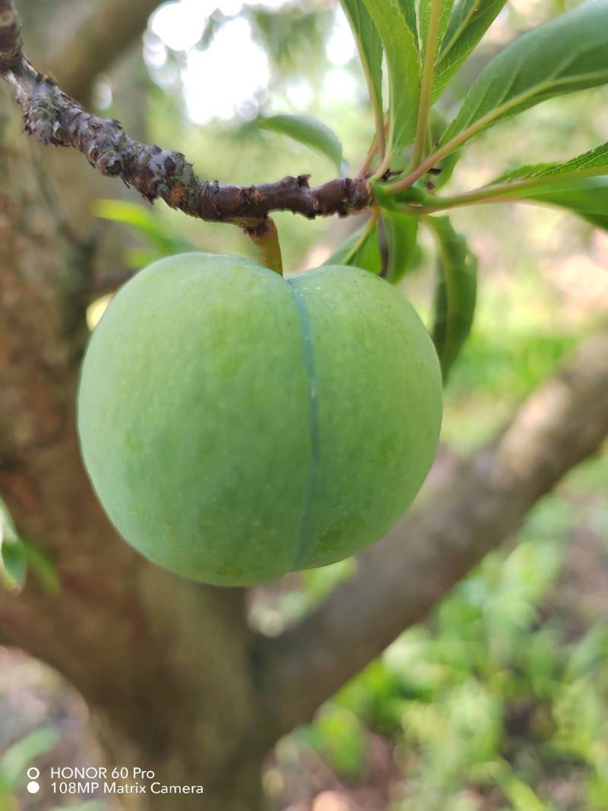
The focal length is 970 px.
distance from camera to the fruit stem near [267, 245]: 5.2 inches.
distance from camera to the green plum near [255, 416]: 4.6 inches.
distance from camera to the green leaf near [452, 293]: 6.5 inches.
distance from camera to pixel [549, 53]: 4.7 inches.
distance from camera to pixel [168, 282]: 4.9 inches.
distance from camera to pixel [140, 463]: 4.8 inches.
